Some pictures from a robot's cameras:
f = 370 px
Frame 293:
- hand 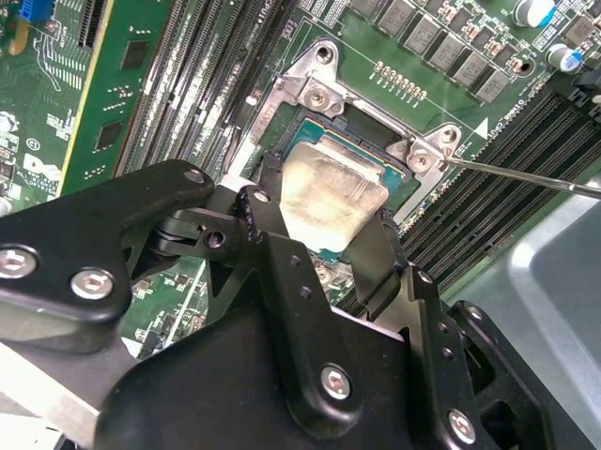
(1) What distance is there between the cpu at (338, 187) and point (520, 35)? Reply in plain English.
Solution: I'd say 8 cm.
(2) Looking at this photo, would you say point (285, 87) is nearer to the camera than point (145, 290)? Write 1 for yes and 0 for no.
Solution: 1
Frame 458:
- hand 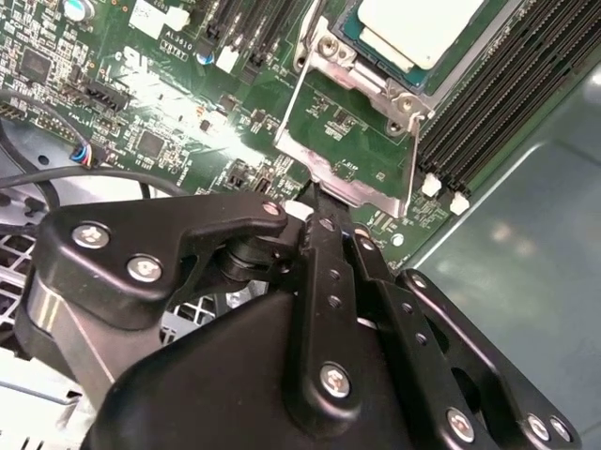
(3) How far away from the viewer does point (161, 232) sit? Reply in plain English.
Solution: It's about 8 cm away.
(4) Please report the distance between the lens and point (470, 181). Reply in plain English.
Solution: 20 cm.
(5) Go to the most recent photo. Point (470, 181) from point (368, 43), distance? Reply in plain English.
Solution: I'd say 9 cm.
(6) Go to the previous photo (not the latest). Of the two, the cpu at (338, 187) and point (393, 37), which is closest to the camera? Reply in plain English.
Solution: I'd say point (393, 37).
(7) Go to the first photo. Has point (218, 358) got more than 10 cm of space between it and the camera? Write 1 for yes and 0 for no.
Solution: 0
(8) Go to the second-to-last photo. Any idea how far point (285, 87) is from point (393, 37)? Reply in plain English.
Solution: Roughly 4 cm.
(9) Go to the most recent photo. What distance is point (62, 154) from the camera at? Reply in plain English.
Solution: Maybe 20 cm.
